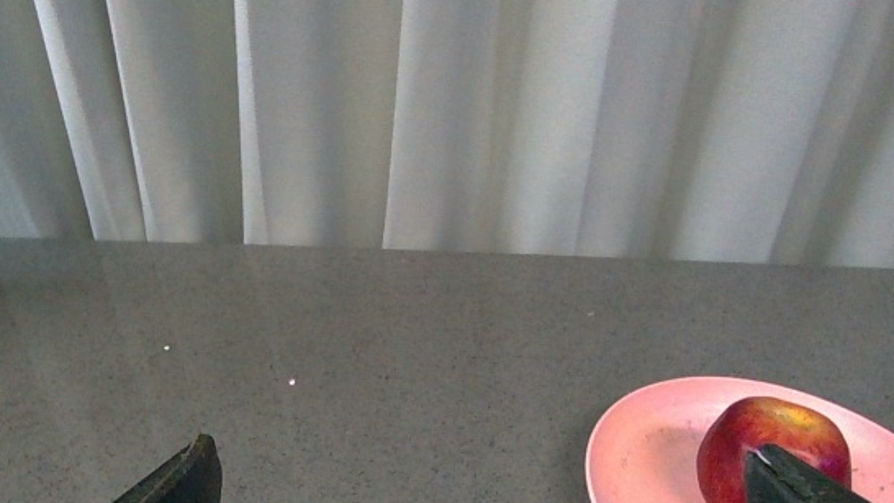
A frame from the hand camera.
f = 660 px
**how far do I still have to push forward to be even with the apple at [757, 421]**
0.208m

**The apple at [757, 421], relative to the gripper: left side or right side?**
right

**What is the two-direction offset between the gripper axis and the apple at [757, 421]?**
right: 0.181m; down: 0.157m

